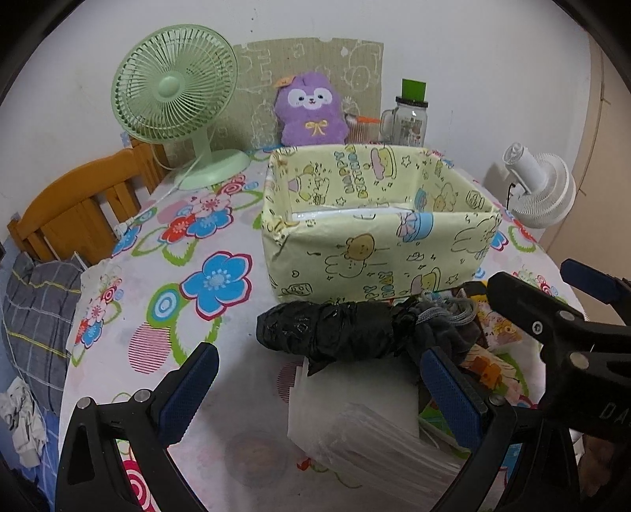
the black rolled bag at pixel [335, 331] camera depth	0.15 m
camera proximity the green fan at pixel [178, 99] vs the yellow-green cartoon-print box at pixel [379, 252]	the yellow-green cartoon-print box
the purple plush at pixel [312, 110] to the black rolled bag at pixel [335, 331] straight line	0.43 m
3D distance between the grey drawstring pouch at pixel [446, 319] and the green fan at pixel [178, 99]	0.43 m
